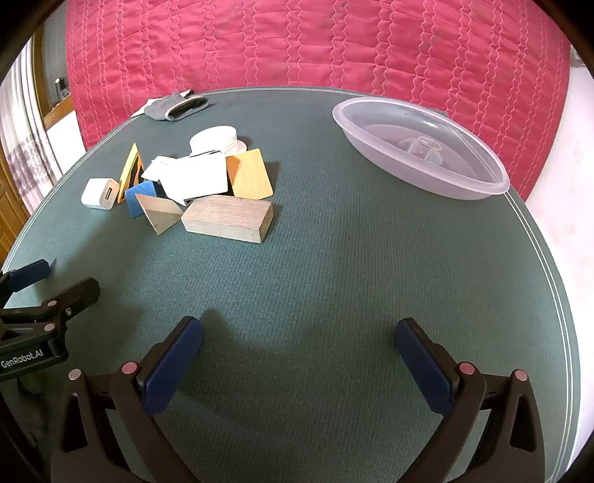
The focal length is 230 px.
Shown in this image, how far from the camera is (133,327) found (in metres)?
0.106

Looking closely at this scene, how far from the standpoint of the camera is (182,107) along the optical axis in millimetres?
298

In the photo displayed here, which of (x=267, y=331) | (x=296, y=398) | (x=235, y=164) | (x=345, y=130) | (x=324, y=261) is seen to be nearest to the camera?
(x=296, y=398)

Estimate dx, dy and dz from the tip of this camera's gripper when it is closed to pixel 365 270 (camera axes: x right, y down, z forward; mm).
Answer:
(40, -25, 4)

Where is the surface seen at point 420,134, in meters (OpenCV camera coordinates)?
(0.179, -0.169, 0.265)

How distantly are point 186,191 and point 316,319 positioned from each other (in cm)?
12.2

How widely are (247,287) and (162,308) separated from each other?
0.055m

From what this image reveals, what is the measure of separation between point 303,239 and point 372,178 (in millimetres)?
98

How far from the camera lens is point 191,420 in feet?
0.261

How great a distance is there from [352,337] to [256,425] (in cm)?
6.6

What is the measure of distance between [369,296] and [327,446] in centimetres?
8.4

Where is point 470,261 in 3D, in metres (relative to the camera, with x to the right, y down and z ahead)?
(0.131, 0.008, 0.137)

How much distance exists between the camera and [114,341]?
9.8 cm

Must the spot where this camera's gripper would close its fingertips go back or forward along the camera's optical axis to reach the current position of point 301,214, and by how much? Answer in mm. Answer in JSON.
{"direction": "forward", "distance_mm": 32}

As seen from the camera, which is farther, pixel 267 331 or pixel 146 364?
pixel 267 331

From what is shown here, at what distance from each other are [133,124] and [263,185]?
1.403 ft

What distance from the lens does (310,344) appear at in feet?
0.351

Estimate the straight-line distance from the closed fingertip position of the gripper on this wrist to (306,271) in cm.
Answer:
2.6

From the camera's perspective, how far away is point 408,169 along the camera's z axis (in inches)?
6.25

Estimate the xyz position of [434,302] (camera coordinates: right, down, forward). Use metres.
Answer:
(0.084, 0.031, 0.119)

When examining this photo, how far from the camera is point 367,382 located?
0.094m

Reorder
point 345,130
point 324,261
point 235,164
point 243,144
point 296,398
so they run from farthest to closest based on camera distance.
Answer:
point 243,144, point 345,130, point 235,164, point 324,261, point 296,398

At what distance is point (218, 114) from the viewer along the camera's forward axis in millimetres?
303

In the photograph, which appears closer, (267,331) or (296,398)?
(296,398)

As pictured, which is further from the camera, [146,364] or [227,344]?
[227,344]

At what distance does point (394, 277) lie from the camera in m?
0.131

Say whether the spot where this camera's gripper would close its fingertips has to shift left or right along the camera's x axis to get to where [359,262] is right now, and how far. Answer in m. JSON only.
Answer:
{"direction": "right", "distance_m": 0.037}
